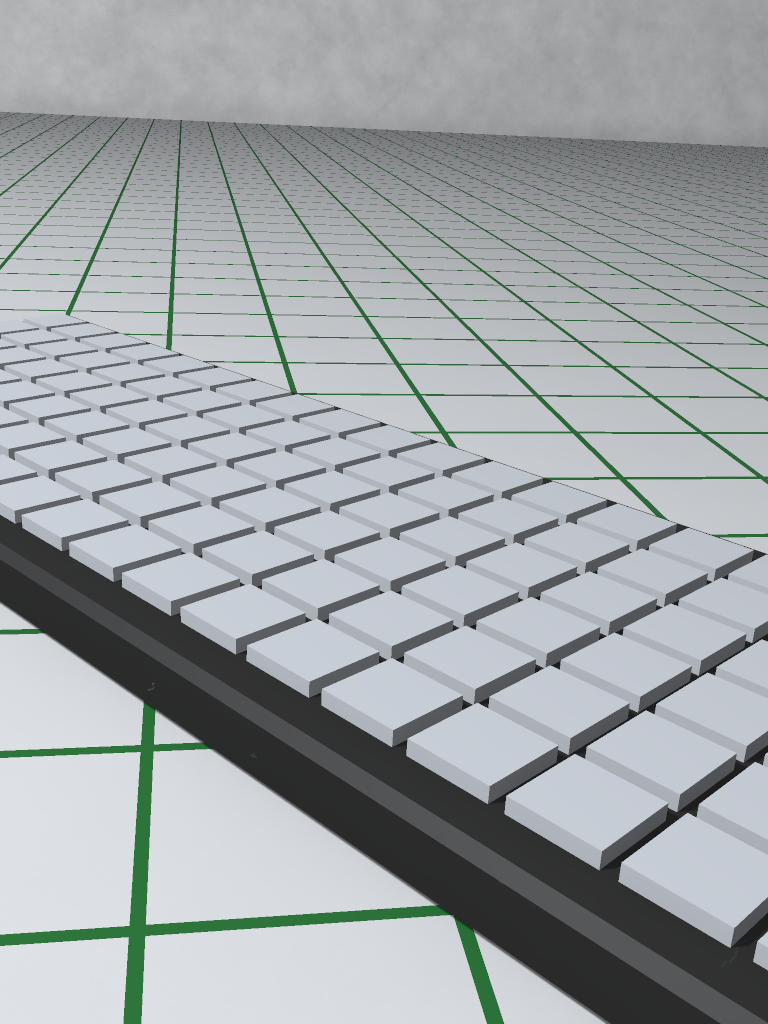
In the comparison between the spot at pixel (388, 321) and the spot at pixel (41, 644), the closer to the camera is the spot at pixel (41, 644).
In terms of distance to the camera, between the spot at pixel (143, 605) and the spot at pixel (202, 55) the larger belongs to the spot at pixel (202, 55).
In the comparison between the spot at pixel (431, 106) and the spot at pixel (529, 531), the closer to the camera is the spot at pixel (529, 531).
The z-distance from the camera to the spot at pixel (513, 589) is 224 millimetres.
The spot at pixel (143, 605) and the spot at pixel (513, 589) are 70 millimetres apart.
